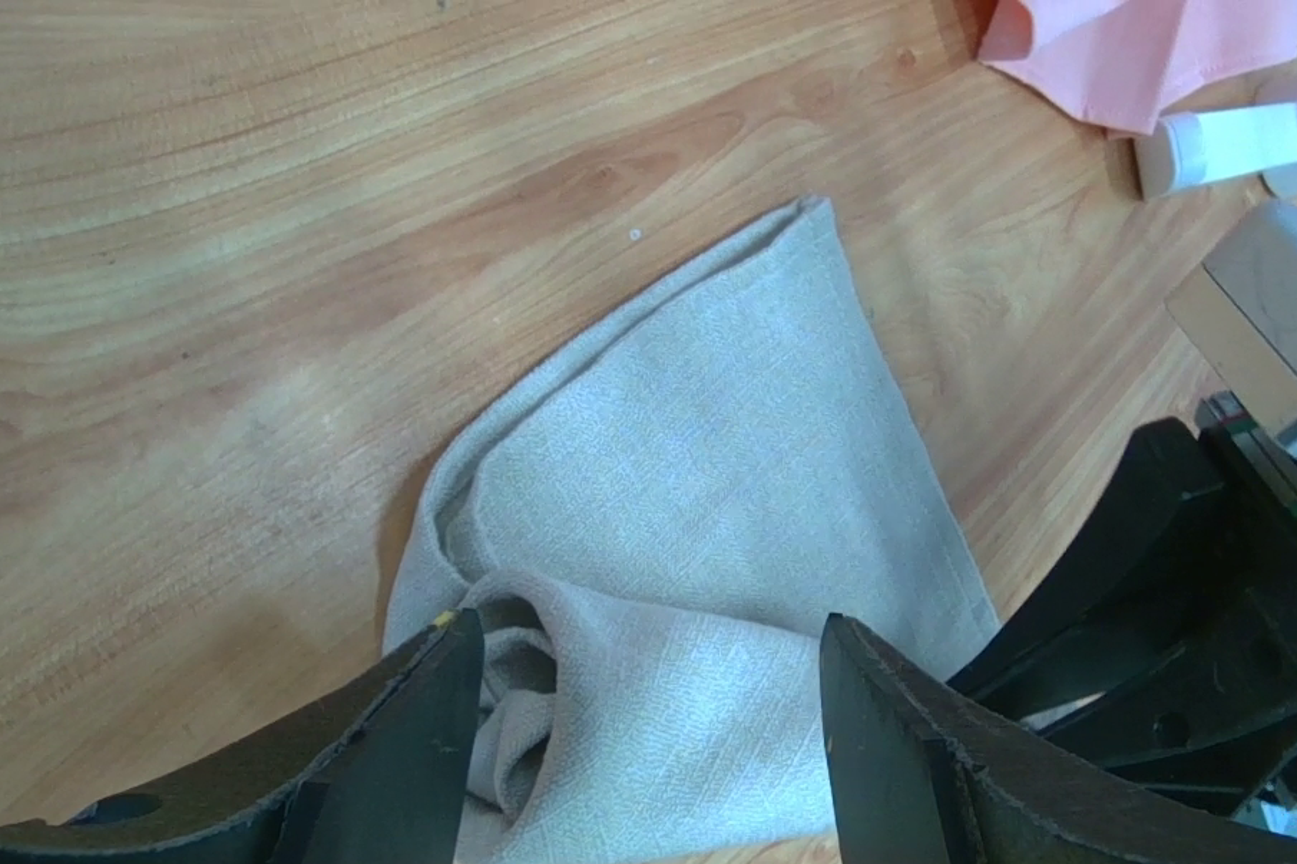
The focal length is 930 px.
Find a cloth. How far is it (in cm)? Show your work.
Position in the image: (682, 496)
Endpoints: (569, 343), (769, 840)
Size in the image = √((769 - 569)² + (840 - 343)²) = 536 px
Actual size ≈ 12.5 cm
Depth = focal length · actual size / size in the image = 930 · 12.5 / 536 = 21.7 cm
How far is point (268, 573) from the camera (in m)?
0.17
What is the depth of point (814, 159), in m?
0.27
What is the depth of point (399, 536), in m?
0.19
